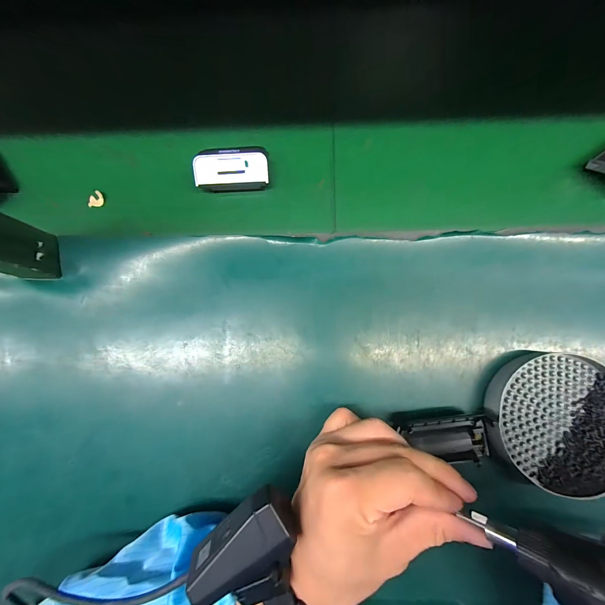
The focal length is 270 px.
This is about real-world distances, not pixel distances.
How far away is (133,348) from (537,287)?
400 millimetres

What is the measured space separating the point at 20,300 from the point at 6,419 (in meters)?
0.119

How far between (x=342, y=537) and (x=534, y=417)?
0.201m

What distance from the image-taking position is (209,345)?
0.876 feet

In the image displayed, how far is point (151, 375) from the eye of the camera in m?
0.267

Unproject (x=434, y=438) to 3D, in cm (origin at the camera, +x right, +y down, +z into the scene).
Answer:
(11.9, 12.2, 24.7)

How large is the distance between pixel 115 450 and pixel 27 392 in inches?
4.26

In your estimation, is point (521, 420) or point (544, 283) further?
point (544, 283)

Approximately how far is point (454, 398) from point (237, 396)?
0.202 meters

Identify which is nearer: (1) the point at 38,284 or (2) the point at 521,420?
(2) the point at 521,420

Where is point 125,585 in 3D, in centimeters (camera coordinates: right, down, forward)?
(-12.4, 19.9, 19.2)

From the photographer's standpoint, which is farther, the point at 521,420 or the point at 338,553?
the point at 521,420

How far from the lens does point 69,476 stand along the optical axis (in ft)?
0.880

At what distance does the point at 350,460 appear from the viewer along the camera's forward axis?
17.7 cm

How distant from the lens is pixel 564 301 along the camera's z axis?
0.866 ft

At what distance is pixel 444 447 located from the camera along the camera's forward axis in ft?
0.801

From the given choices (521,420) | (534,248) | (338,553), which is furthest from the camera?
(534,248)

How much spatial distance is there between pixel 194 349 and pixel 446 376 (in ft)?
0.793

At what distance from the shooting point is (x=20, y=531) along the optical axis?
10.26 inches

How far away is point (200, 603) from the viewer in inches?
6.31

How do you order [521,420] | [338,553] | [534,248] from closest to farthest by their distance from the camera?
[338,553]
[521,420]
[534,248]

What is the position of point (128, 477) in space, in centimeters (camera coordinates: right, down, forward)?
(-16.8, 17.0, 26.5)

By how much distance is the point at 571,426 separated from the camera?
23.5cm
